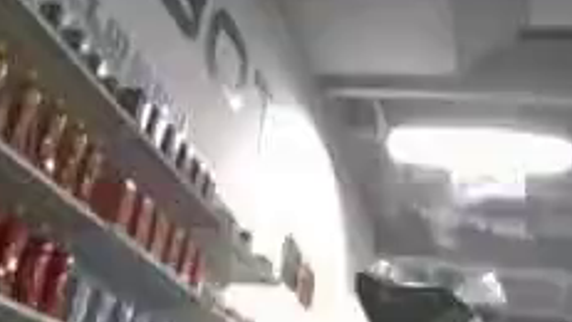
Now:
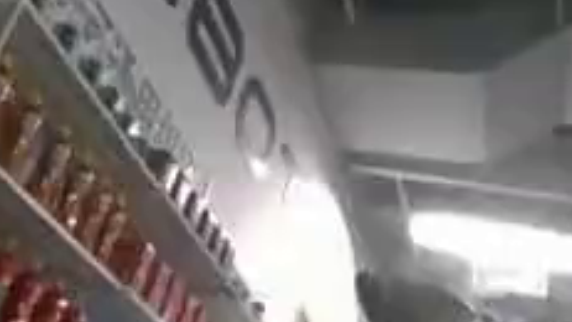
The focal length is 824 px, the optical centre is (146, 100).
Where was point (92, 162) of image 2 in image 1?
[64, 105]
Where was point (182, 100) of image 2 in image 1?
[149, 37]
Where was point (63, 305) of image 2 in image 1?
[49, 249]
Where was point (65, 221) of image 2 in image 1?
[43, 165]
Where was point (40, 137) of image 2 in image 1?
[8, 84]
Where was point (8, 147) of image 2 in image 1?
out of view
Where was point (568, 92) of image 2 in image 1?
out of view
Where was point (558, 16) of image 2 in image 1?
out of view
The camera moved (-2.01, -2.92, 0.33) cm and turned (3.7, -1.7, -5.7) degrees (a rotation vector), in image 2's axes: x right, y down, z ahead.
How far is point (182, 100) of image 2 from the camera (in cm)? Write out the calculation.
Same point in image 1: (149, 37)
Lens distortion: small
Without the rotation = (149, 37) rotated by (-3.7, 1.7, 5.7) degrees = (177, 92)
Disparity in y = 92 - 100 = -8 px, too small to triangulate
Depth ≈ 337.7 cm
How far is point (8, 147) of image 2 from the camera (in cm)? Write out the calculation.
Same point in image 1: out of view, so can't triangulate
Depth ≈ 184.6 cm
